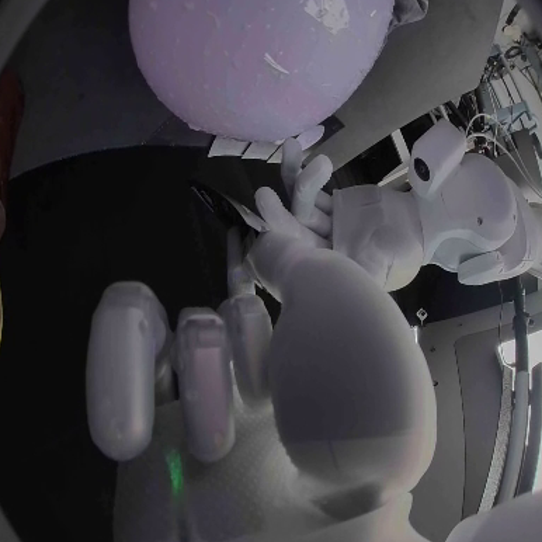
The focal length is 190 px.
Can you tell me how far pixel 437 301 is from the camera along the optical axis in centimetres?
202.9

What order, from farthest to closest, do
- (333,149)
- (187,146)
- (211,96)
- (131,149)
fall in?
1. (333,149)
2. (187,146)
3. (131,149)
4. (211,96)

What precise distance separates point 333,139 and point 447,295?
2743mm

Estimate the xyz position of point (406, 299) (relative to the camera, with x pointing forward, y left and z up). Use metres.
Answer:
(2.355, -2.016, -0.311)

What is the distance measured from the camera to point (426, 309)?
2.161 metres

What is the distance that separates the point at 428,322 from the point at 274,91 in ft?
10.415

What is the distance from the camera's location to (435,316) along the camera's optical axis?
81.15 inches

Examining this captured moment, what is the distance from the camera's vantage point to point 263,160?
17.52 inches

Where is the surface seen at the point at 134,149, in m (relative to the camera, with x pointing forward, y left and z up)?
(0.222, 0.206, 0.150)

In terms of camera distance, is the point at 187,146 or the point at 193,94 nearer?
the point at 193,94

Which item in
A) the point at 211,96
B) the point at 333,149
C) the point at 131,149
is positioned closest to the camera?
the point at 211,96

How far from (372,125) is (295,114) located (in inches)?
20.95

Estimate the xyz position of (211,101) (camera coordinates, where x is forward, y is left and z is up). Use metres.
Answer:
(0.082, 0.031, 0.071)

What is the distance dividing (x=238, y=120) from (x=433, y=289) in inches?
119.47

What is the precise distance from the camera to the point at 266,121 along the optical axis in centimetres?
10.1

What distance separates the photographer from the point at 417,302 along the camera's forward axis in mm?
2239

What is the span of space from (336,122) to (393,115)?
211 millimetres

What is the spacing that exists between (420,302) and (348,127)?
8.952 feet

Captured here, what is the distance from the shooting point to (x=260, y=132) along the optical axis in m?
0.114

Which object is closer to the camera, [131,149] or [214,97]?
[214,97]

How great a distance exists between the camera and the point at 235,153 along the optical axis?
0.361 metres

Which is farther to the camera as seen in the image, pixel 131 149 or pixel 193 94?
pixel 131 149

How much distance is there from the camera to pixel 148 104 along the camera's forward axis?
179mm
